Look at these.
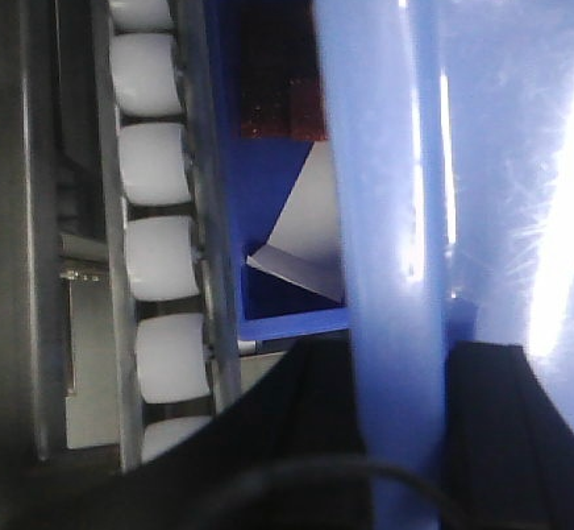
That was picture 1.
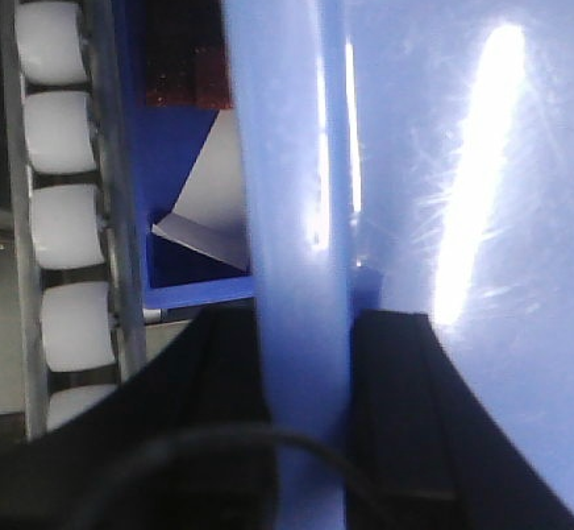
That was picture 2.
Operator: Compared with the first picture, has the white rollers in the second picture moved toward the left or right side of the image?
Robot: left
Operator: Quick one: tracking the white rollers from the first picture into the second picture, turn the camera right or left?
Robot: left
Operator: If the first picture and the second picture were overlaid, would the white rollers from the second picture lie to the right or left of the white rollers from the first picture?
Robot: left
